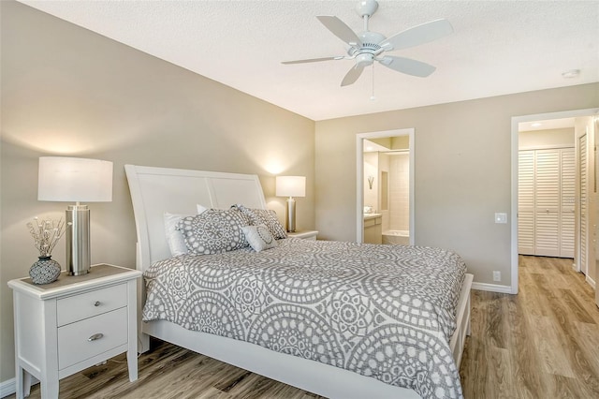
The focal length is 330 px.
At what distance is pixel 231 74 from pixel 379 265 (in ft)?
7.91

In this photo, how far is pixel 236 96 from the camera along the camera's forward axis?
3.88 metres

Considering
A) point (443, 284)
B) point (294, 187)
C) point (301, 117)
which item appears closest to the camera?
point (443, 284)

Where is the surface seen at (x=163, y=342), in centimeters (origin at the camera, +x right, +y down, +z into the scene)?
(-116, 121, 282)

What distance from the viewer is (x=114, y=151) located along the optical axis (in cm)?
270

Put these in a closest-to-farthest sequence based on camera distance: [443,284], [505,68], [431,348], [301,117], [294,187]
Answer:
[431,348] < [443,284] < [505,68] < [294,187] < [301,117]

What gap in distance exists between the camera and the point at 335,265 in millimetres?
2283

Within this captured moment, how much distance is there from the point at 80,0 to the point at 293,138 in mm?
3119

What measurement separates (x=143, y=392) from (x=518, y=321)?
10.8 feet

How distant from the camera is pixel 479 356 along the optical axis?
253cm

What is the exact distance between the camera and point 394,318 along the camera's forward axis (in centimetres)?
162

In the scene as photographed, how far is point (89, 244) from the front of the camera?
2160 mm

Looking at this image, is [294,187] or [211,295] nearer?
[211,295]

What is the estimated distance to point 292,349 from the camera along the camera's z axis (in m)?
1.89

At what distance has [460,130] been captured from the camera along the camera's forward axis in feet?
14.4

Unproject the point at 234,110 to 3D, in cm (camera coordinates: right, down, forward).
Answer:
(-75, -103, 386)

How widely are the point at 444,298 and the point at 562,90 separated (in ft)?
11.6

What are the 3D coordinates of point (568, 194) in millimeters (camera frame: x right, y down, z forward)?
(4956, -95, 6121)

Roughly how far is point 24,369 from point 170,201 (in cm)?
149

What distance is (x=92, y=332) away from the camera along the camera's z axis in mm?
2014

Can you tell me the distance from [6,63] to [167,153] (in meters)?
1.27

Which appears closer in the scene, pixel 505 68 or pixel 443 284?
pixel 443 284

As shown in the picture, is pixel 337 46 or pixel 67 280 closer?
pixel 67 280
